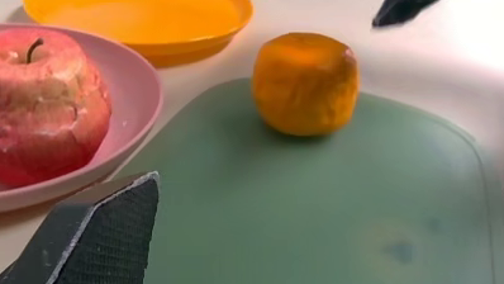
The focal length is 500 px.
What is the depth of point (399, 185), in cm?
29.4
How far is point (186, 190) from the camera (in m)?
0.272
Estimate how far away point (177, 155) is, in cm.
29.7
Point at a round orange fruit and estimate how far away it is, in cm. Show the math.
Location: (307, 74)
Edge pixels: (252, 84), (359, 84)
Size in the image = 359 − 252 = 107 px
Real size ≈ 6.7 cm
Distance from the camera = focal length × real size / size in the image = 500 × 6.7 / 107 = 31.3 cm
